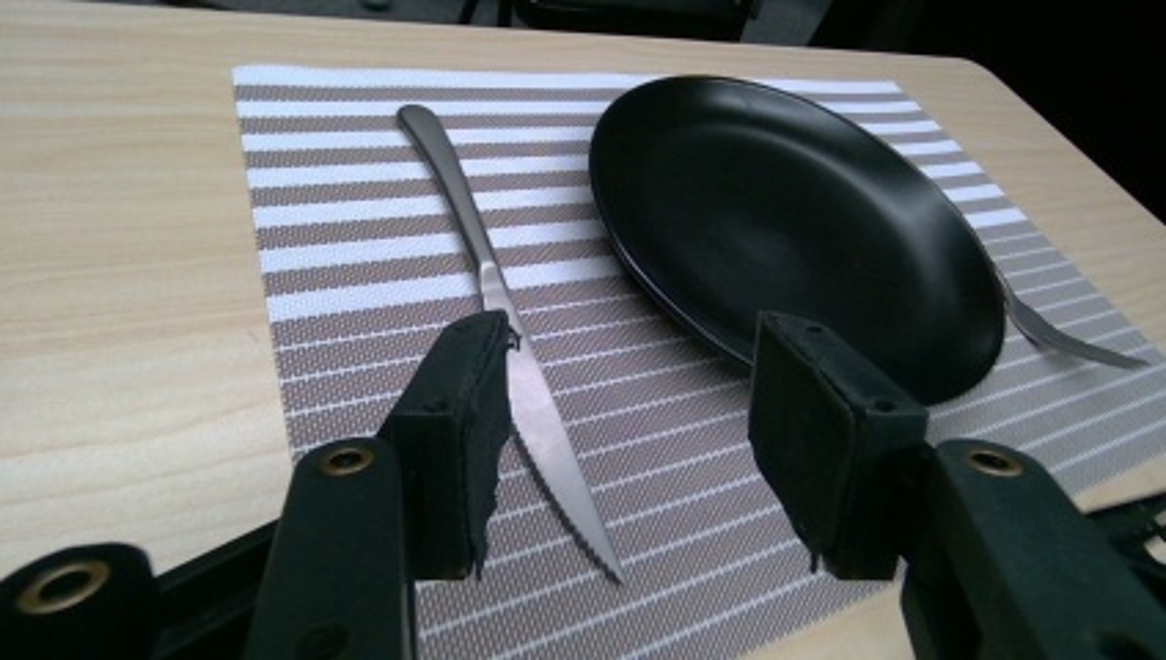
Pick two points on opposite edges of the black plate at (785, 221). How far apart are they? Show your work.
Real size: about 20.4 cm
Edges: (593, 140), (999, 343)
Apparent size = sqrt((999 - 593)^2 + (343 - 140)^2) = 454 px
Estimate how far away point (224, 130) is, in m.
0.255
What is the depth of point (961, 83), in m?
0.493
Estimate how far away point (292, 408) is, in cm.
19.4
